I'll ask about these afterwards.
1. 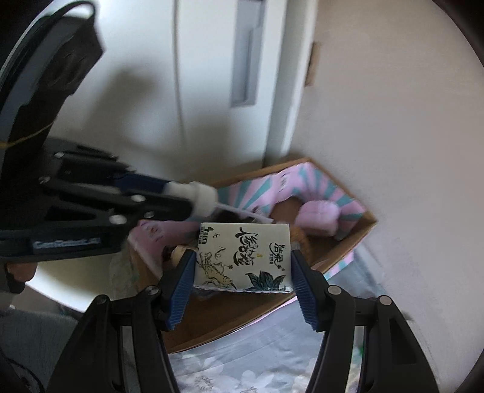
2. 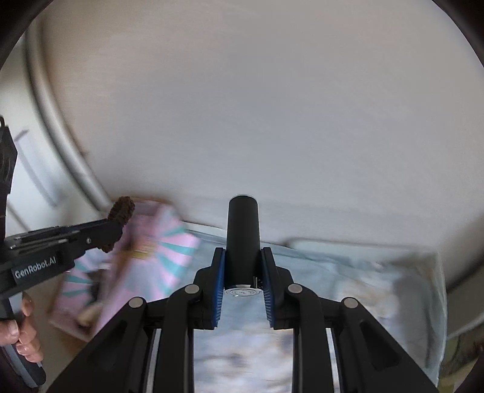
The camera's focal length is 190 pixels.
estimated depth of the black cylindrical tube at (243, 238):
0.119 meters
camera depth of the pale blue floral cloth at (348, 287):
0.248 meters
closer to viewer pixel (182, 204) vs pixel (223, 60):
pixel (223, 60)
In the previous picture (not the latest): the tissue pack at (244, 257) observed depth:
0.111 meters
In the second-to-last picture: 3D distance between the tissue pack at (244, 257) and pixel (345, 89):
0.261 meters
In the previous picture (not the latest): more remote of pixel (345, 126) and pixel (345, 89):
pixel (345, 126)
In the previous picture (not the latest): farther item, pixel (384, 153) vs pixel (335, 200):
pixel (335, 200)
